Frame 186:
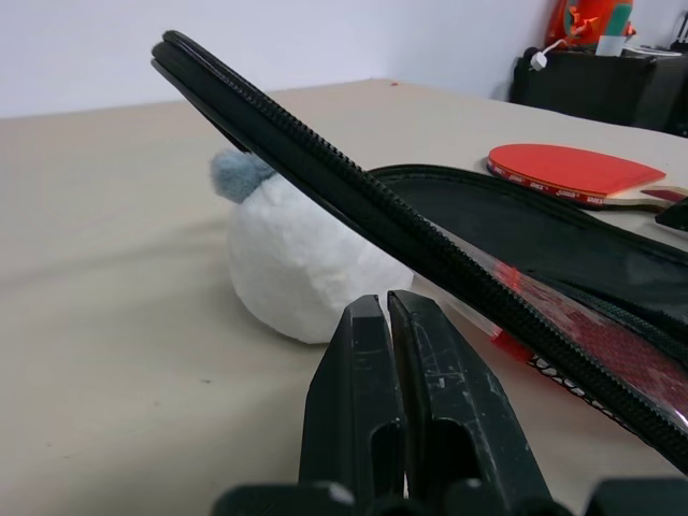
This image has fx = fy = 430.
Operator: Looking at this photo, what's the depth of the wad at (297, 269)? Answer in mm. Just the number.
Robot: 150
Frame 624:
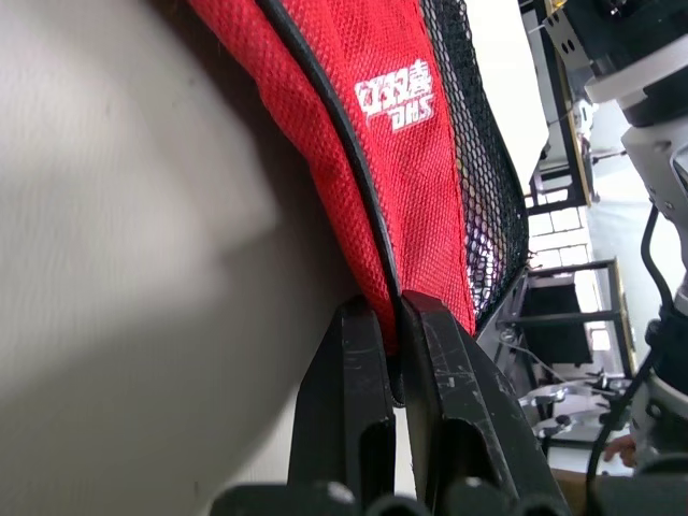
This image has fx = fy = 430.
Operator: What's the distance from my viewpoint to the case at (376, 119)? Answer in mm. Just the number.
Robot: 104
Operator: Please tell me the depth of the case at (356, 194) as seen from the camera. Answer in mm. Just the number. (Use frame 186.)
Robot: 72
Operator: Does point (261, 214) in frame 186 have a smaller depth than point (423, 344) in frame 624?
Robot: no
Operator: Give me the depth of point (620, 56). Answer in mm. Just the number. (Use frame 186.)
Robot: 916
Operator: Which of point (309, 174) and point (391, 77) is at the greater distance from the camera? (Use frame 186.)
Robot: point (391, 77)
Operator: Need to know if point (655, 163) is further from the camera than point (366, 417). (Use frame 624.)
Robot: yes
